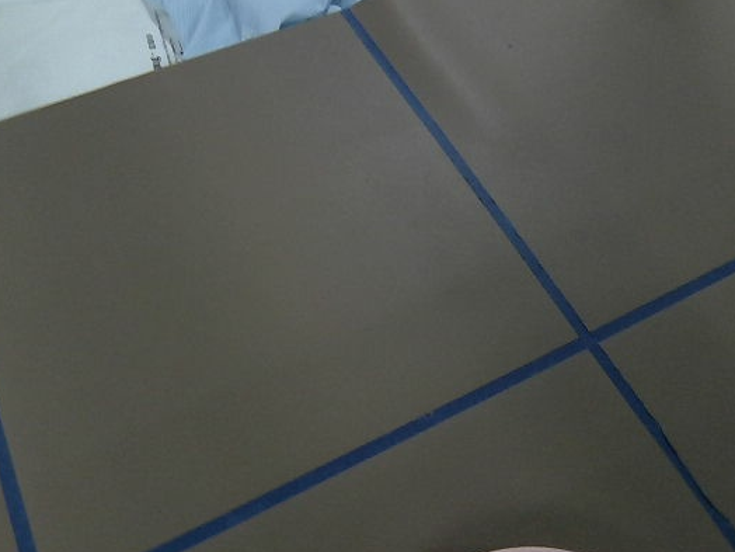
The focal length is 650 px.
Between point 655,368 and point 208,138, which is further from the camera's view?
point 208,138

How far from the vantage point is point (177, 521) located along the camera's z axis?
1.340 feet

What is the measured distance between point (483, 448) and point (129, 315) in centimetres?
27.0

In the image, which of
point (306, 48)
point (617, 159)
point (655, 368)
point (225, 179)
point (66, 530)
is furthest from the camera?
point (306, 48)

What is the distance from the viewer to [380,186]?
1.781 ft

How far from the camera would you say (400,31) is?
0.629 meters

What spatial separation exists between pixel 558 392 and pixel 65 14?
67.9cm

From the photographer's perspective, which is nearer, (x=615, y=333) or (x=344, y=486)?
(x=344, y=486)

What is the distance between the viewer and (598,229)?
1.758 ft

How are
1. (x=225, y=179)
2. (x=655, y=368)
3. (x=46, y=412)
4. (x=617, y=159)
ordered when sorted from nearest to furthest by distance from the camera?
(x=46, y=412) → (x=655, y=368) → (x=225, y=179) → (x=617, y=159)

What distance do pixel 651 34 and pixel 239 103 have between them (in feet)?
1.324

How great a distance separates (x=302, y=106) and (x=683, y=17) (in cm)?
39.4

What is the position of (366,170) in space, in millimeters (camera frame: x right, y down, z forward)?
(-1, -88, 550)

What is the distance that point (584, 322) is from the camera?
496mm

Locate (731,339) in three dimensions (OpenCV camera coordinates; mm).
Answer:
(271, 47, 496)

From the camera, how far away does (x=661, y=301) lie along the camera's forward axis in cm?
50.9

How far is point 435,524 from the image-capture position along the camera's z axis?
0.419 metres

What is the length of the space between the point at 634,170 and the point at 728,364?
0.584 feet

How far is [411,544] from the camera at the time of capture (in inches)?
16.23

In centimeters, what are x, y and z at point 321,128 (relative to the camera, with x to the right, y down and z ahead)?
(-4.0, -12.8, 56.8)

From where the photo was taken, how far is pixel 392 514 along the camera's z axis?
42.0 cm

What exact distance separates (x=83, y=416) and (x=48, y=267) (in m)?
0.125

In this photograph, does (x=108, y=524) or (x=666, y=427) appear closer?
(x=108, y=524)
